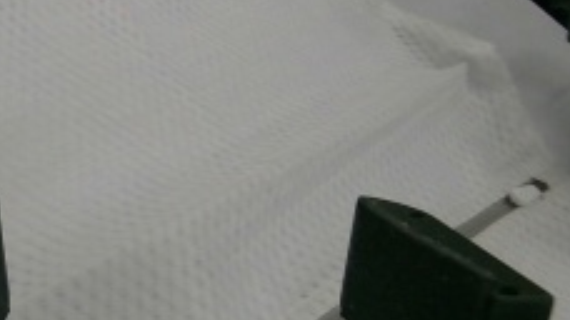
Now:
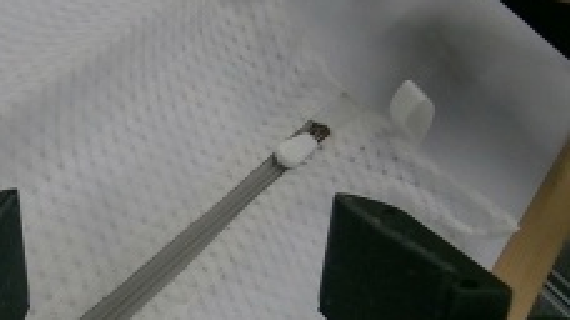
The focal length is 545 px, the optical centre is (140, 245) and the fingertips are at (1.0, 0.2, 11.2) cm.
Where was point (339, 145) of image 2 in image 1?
[555, 198]
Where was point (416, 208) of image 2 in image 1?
out of view
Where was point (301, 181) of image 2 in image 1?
[529, 216]
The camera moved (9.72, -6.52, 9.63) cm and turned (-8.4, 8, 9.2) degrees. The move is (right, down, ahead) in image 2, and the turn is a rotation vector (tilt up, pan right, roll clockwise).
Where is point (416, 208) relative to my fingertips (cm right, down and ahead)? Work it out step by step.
Same point in image 1: out of view, so can't triangulate
Depth by eye ≈ 22.1 cm
Right of the camera = (x - centre x) × depth / focal length = (416 - 140) × 22.1 / 545 = 11.2 cm
Down from the camera = (y - centre y) × depth / focal length = (208 - 245) × 22.1 / 545 = -1.5 cm
From the fingertips = (right, down, depth) - fingertips = (11.2, -1.5, 22.1) - (1.0, 0.2, 11.2) = (10.2, -1.7, 10.9) cm
Would closing now pinch that exact spot? no
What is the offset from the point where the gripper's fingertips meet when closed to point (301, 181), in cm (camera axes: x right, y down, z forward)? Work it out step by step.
Same point in image 1: (529, 216)
Lens distortion: small
Without the rotation = (529, 216) rotated by (8.4, -8, -9.2) degrees = (417, 88)
Shift in x = 417 - 301 = 116 px
Pixels from centre = 417 - 140 = 277 px
Depth = (focal length × move right - pixels from centre × move ahead) / shift = (545 × 9.72 - 277 × 9.63) / 116 = (5297.4 - 2667.51) / 116 = 2629.89 / 116 = 22.7 cm
Right of the camera = (x - centre x) × depth / focal length = (301 - 140) × 22.7 / 545 = 6.7 cm
Down from the camera = (y - centre y) × depth / focal length = (181 - 245) × 22.7 / 545 = -2.7 cm
From the fingertips = (right, down, depth) - fingertips = (6.7, -2.7, 22.7) - (1.0, 0.2, 11.2) = (5.7, -2.9, 11.5) cm
Would closing now pinch that exact spot? no
